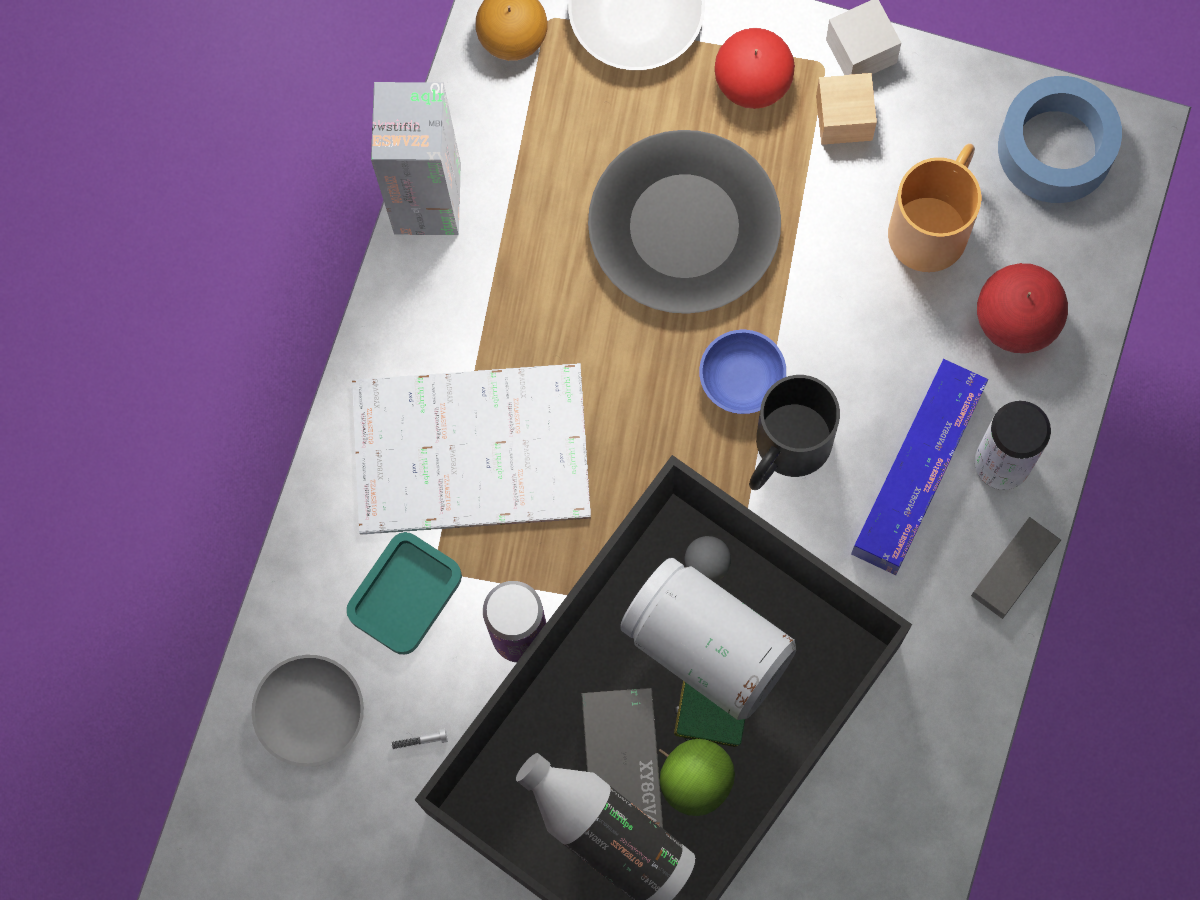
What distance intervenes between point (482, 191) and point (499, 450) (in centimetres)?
26.0

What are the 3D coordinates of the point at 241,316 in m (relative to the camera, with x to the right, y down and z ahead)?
(-0.440, -0.164, 3.228)

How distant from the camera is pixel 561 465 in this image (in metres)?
2.459

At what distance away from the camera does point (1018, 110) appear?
2490 mm

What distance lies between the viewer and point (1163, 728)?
308.6 cm

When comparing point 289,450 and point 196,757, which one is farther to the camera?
point 289,450

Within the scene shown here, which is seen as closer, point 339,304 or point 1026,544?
point 1026,544

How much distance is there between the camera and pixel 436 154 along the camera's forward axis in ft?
7.610

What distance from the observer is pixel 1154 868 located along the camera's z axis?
3048 mm

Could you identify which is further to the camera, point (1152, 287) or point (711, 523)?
point (1152, 287)

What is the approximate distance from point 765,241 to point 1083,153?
32.1 centimetres

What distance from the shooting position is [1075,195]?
2502 mm

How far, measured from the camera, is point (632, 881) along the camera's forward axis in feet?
7.422

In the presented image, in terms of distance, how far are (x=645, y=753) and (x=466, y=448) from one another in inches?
13.61

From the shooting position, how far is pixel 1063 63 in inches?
129.22

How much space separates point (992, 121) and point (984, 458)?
355mm

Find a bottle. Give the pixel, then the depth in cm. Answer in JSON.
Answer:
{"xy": [608, 831], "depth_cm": 224.8}

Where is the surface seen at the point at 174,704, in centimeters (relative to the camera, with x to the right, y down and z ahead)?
(-50.4, 30.2, 311.8)
